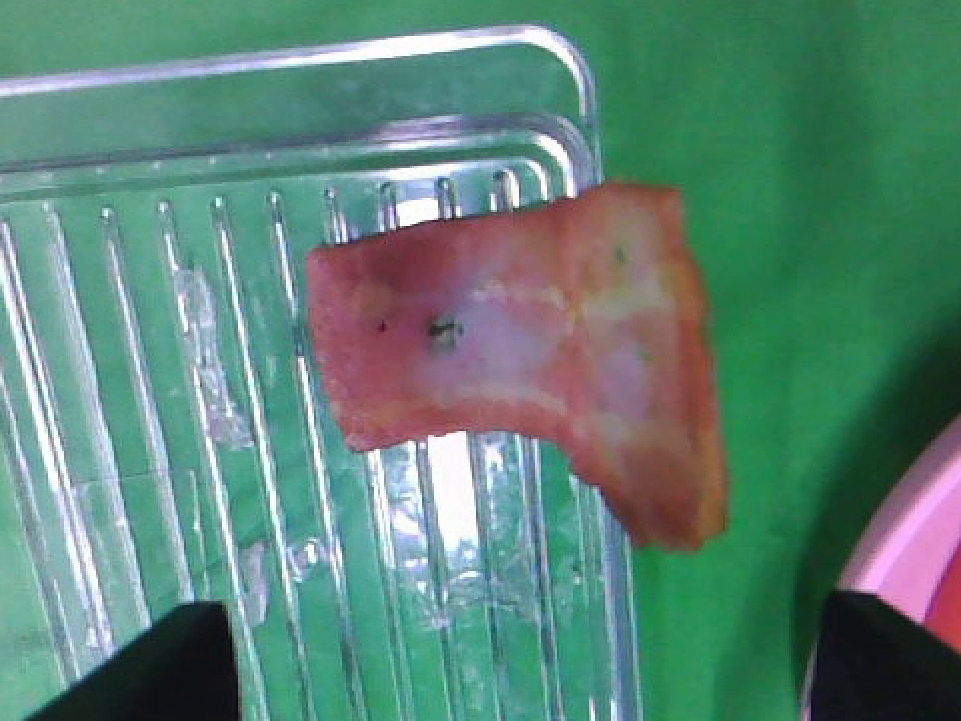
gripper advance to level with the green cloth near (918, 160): 0.09 metres
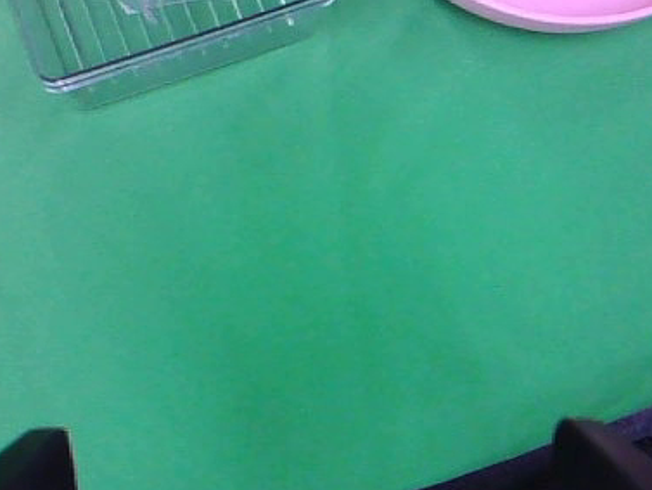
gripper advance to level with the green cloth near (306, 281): 0.26 metres
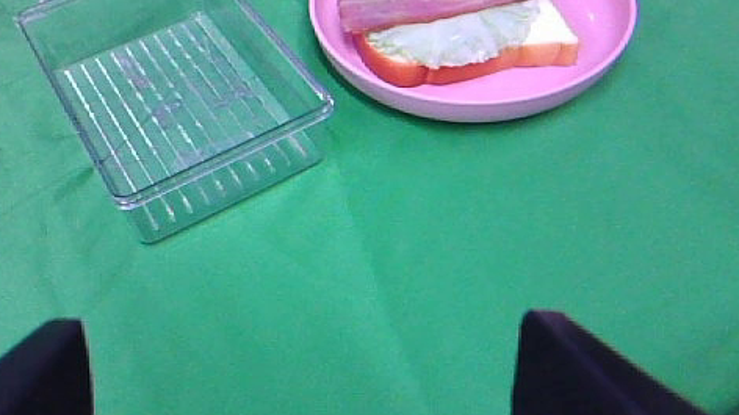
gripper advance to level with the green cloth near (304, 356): 0.23 metres
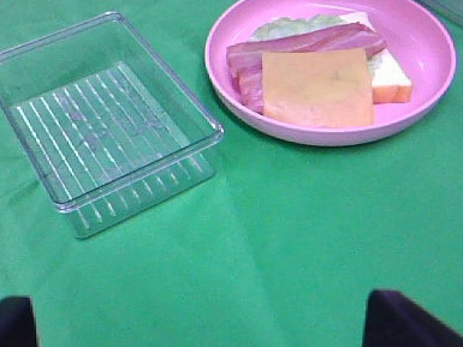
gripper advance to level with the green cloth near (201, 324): 0.23 metres
